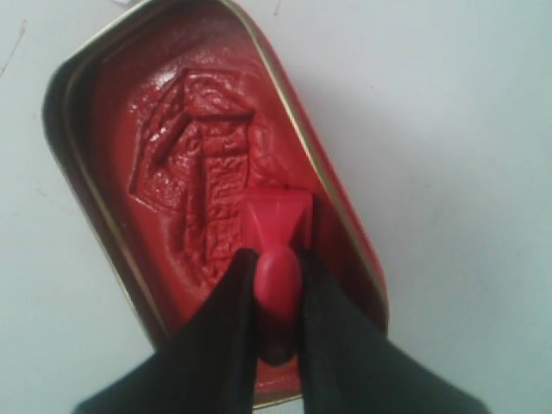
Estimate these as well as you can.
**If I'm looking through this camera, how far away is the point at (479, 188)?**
~7 in

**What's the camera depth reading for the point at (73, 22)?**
~6 in

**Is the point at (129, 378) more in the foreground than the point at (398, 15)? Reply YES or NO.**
YES

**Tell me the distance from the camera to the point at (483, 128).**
~7 in

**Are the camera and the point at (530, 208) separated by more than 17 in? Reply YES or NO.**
NO

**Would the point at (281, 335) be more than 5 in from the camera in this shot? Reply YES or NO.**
NO

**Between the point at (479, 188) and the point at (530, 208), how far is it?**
~1 in

